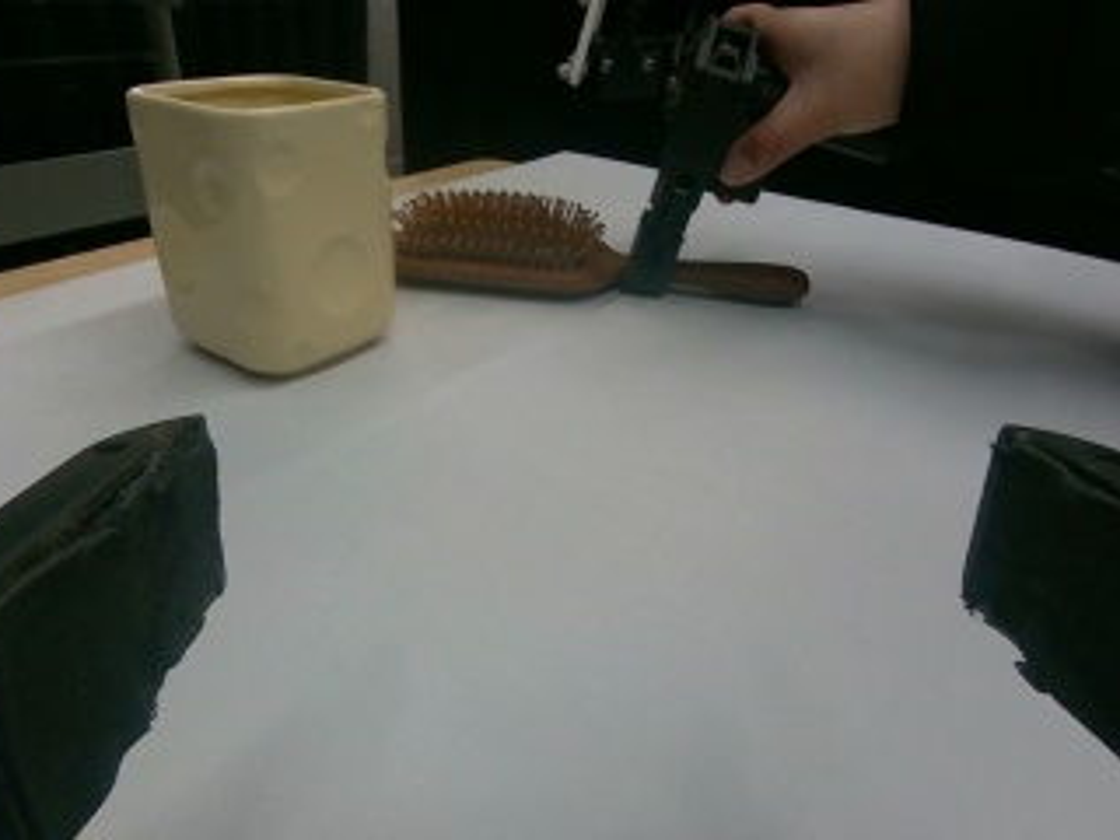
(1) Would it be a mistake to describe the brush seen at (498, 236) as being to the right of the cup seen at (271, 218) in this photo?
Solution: No.
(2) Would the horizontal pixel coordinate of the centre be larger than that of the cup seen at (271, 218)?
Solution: Yes.
